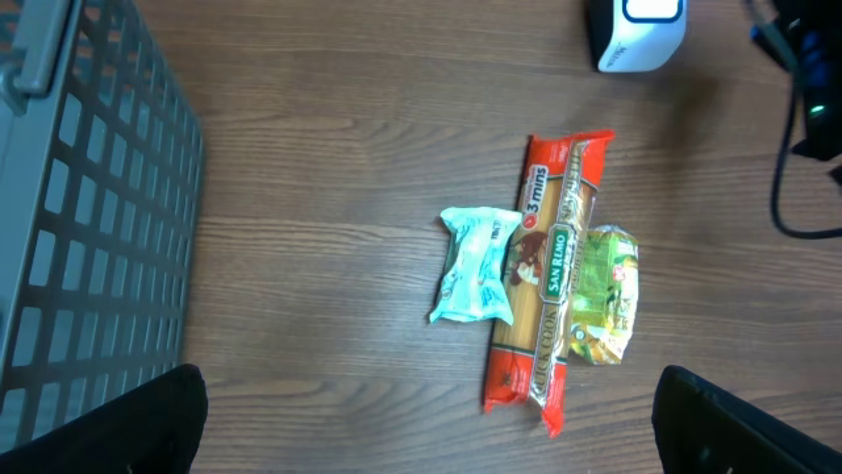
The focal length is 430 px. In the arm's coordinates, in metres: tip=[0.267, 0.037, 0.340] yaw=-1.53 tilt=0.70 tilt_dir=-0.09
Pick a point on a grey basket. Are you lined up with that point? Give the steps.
Grey basket: at (103, 156)
Going straight down, the gripper lands at: (384, 352)
Offset right in the image: about -0.178 m
Offset up in the image: about 0.118 m
Image right, in the arm's axes = (cos(yaw), sin(yaw)) = (cos(-1.53), sin(-1.53)) = (0.041, -0.999)
Image up, in the arm's axes = (-sin(yaw), cos(yaw)) = (0.999, 0.041)
Move = offset right * image right + offset up * image up = -0.178 * (0.041, -0.999) + 0.118 * (0.999, 0.041) = (0.111, 0.183) m
New position = tip + move = (0.267, 0.037) + (0.111, 0.183) = (0.378, 0.220) m
Distance to move = sqrt(0.111^2 + 0.183^2) = 0.214 m
Lined up (within 0.02 m)? 0.214 >= 0.02, so no
